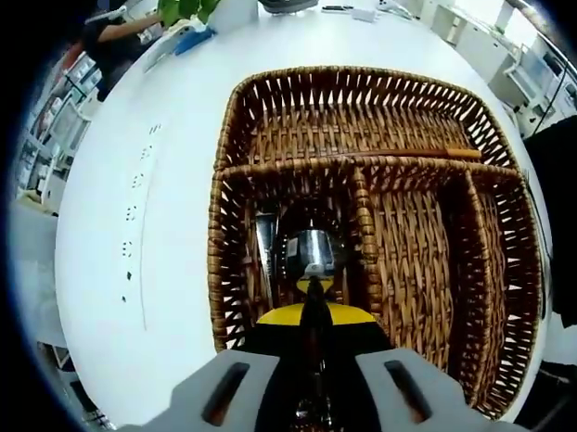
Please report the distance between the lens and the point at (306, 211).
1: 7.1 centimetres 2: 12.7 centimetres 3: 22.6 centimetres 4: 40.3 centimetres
2
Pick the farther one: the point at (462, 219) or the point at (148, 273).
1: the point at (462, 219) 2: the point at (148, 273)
2
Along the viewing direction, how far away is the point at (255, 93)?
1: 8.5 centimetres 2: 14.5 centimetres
2
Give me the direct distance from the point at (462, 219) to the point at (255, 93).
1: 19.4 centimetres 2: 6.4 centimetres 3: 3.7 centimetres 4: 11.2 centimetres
1
